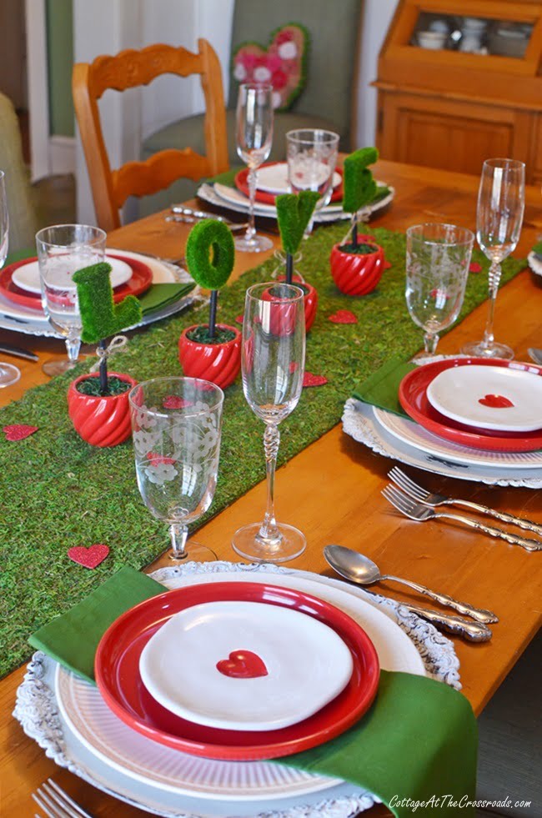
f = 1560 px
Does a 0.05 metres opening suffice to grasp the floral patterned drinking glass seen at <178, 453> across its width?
No
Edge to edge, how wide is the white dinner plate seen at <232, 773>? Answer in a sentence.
For the white dinner plate seen at <232, 773>, the width is 0.244 metres.
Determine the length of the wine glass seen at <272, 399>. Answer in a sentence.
Taking its longest dimension, the wine glass seen at <272, 399> measures about 0.239 metres.
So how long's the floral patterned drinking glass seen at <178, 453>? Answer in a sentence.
The actual length of the floral patterned drinking glass seen at <178, 453> is close to 0.148 metres.
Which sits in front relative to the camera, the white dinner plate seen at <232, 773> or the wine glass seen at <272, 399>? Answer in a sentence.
Of the white dinner plate seen at <232, 773> and the wine glass seen at <272, 399>, the shallower in depth is the white dinner plate.
